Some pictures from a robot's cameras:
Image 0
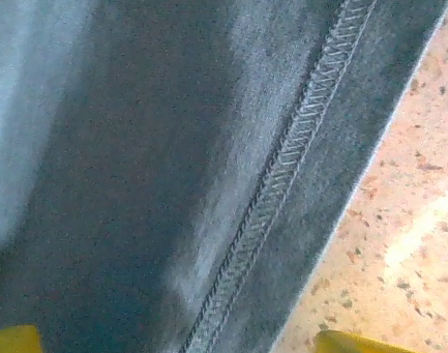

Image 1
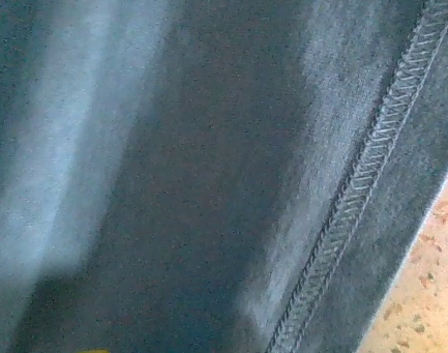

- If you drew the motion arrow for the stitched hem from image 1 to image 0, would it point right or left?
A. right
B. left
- B. left
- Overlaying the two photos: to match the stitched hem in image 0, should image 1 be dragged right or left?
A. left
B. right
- A. left
